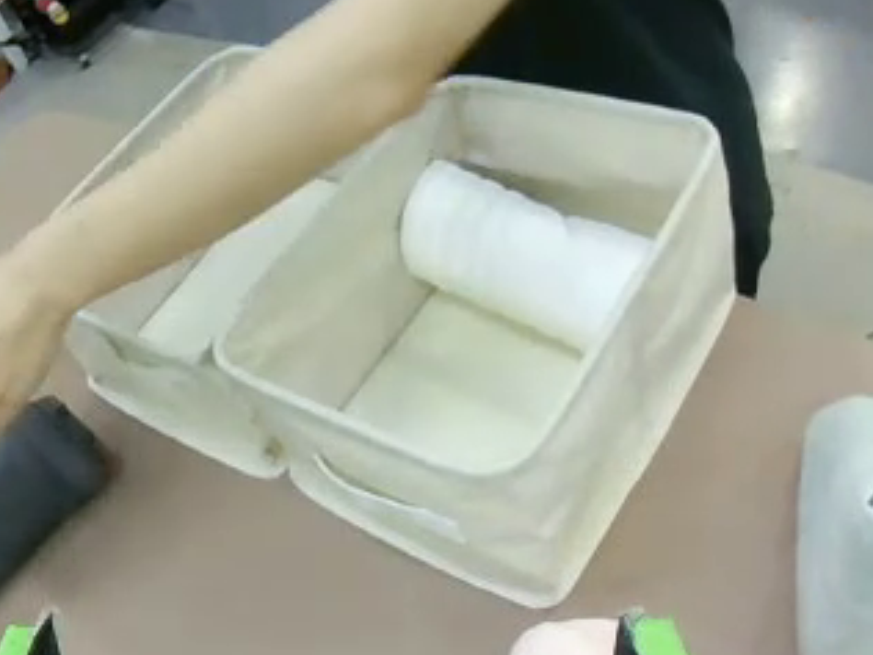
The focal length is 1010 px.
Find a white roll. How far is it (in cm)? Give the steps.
Position in the image: (540, 266)
Edges: (494, 312), (538, 201)
Apparent size = √((538 - 494)² + (312 - 201)²) = 119 px
Actual size ≈ 8.1 cm
Distance = focal length · actual size / apparent size = 1010 · 8.1 / 119 = 68.7 cm
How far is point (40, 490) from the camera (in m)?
0.70
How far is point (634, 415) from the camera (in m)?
0.57
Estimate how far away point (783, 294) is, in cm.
170.1
